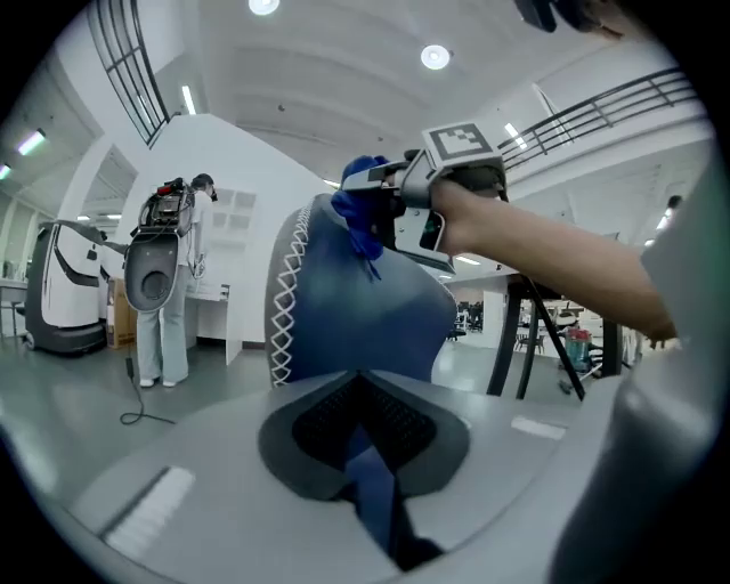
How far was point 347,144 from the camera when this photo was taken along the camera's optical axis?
4.642m

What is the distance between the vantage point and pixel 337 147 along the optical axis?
4.786m

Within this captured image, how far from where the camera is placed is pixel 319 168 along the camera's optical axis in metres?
5.633

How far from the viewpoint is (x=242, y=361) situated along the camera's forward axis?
1.400 metres

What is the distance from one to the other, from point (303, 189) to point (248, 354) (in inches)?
87.95

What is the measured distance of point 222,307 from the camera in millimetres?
1710

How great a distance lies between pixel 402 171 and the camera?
170 mm

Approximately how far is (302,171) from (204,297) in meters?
2.162

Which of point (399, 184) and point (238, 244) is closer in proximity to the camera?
point (399, 184)

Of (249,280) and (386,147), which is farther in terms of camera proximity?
(386,147)

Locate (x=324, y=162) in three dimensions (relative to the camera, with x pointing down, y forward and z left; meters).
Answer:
(-4.645, 5.385, 1.343)

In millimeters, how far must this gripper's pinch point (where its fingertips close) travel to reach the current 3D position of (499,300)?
3053

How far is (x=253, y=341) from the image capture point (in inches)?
71.59

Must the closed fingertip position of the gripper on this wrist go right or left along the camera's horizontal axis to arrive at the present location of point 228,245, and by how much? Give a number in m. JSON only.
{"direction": "left", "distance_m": 1.564}

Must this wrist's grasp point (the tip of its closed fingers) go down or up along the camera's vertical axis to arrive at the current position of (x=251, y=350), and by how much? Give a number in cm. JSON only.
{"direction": "down", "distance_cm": 67.0}

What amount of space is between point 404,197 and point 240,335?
216.1cm

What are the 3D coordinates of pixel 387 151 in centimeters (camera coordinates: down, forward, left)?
(-462.5, 480.5, -86.7)

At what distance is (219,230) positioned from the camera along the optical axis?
1651mm

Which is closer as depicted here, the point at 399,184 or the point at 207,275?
the point at 399,184

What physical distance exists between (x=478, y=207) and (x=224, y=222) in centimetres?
239.3

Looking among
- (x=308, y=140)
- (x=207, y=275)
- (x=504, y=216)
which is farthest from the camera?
(x=308, y=140)

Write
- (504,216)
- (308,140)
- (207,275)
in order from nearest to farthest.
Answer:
1. (504,216)
2. (207,275)
3. (308,140)

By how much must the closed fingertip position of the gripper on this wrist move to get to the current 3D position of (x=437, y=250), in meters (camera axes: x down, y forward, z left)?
(-0.094, 0.058, -0.071)

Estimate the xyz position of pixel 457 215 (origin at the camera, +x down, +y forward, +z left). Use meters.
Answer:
(-0.074, 0.149, -0.096)

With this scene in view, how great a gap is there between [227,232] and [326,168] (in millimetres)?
5592

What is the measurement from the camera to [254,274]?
1861 mm

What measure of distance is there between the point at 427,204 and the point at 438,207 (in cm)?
1.2
